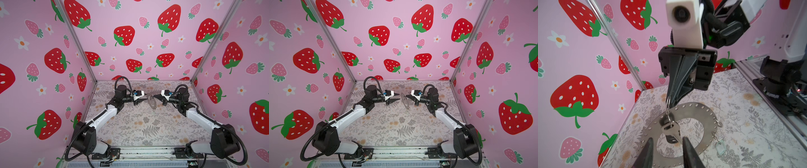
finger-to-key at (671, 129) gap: 2.7 cm
